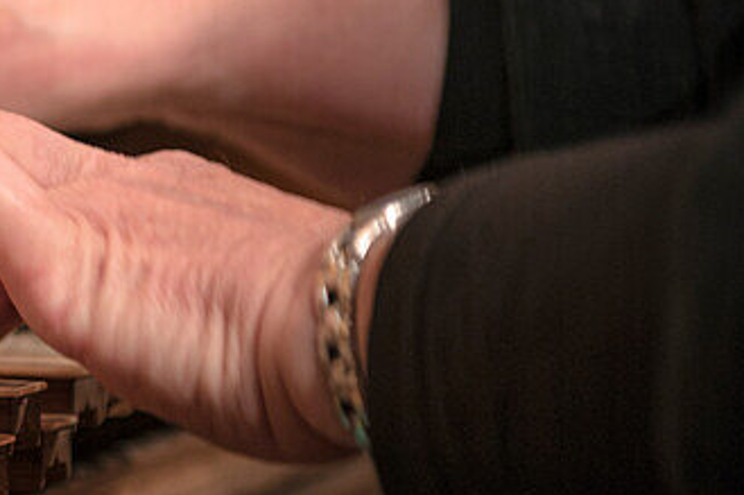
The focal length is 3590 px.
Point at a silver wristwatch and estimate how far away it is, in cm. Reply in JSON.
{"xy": [342, 301], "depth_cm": 84.0}
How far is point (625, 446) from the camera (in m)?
0.774
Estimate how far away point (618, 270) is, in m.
0.778
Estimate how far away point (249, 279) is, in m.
0.862
